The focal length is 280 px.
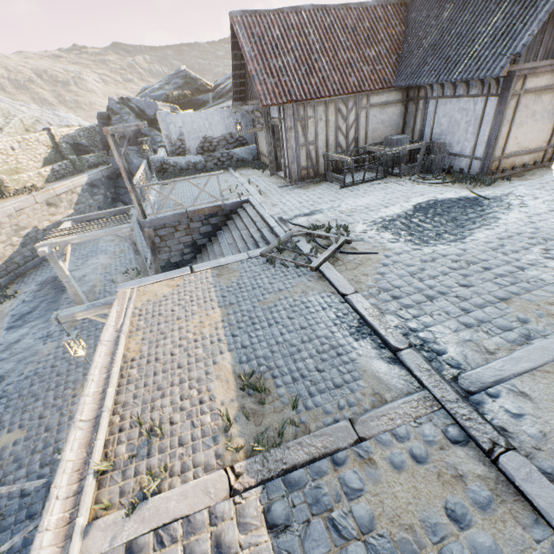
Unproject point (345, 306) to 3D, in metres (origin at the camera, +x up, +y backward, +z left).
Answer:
(-0.53, -4.88, -1.21)

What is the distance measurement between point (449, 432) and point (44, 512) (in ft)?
13.7

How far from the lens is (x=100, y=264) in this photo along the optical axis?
15031mm

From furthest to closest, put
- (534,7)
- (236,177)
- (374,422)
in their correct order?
1. (236,177)
2. (534,7)
3. (374,422)

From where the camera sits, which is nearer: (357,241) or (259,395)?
(259,395)

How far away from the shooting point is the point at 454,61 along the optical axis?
8.66 m

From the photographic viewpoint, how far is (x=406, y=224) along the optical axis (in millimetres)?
7250

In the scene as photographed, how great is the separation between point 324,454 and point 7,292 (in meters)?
17.5

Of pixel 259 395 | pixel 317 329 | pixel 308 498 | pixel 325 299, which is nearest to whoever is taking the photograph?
pixel 308 498

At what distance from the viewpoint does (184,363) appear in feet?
13.8

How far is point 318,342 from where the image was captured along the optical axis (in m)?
4.27

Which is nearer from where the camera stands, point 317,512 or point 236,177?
point 317,512

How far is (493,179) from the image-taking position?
9.05 metres

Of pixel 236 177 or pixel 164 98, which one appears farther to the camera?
pixel 164 98

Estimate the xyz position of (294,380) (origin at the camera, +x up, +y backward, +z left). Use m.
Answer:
(-1.40, -3.75, -0.24)

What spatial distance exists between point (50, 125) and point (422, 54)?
3174 cm

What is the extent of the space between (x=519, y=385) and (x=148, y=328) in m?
5.51

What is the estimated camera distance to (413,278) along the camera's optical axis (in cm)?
529

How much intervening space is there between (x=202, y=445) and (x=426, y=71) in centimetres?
1257

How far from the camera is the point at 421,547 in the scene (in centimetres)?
226

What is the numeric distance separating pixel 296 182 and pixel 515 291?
8.72 meters

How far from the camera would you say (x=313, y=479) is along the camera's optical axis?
2.75m

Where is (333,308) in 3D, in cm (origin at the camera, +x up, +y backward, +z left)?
(-56, -488, -100)
